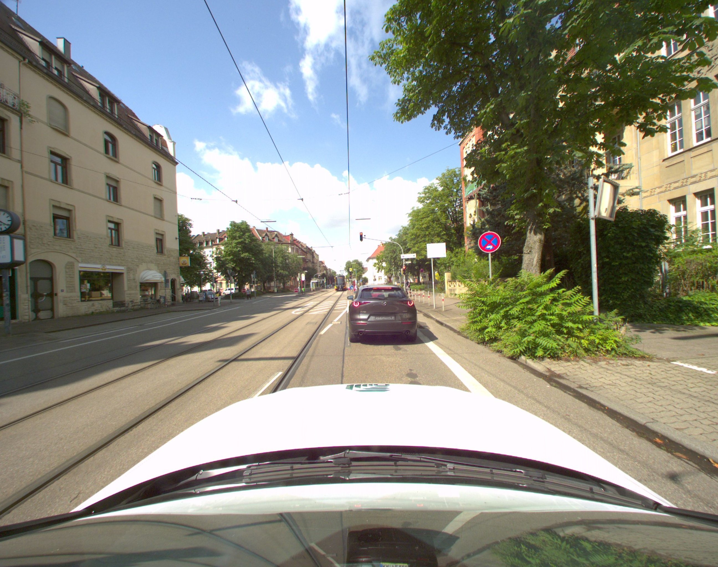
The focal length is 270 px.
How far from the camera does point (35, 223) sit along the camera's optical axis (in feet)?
51.9

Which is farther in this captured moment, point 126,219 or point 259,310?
point 126,219

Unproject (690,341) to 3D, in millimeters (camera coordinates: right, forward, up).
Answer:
(6494, 5350, -1167)

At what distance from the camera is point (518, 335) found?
5711 mm

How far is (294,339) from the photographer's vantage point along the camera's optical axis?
25.0 feet

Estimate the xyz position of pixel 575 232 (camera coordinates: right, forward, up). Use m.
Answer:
(6.54, 8.31, 1.51)

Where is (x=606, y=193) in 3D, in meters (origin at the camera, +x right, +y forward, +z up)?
(4.63, 5.13, 1.67)

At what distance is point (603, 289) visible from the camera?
7.89 meters

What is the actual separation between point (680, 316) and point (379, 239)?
21206 millimetres

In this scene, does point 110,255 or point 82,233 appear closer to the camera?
point 82,233

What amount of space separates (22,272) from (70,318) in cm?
344

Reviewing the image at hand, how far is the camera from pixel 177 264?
28.8m

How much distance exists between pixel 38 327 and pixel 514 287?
841 inches

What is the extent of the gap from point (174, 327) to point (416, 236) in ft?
96.9

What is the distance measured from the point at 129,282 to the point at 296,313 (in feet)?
57.8

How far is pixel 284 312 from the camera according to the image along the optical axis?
1604 cm

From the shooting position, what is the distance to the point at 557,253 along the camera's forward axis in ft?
46.1

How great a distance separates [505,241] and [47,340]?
1986 centimetres

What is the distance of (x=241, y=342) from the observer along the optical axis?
7.50 m

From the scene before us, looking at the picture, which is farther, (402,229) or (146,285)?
(402,229)

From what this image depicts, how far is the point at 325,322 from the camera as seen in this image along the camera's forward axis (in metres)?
10.7

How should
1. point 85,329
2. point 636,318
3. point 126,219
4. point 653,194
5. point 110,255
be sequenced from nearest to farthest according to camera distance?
point 636,318 < point 653,194 < point 85,329 < point 110,255 < point 126,219

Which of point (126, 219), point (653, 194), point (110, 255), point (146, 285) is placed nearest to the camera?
point (653, 194)
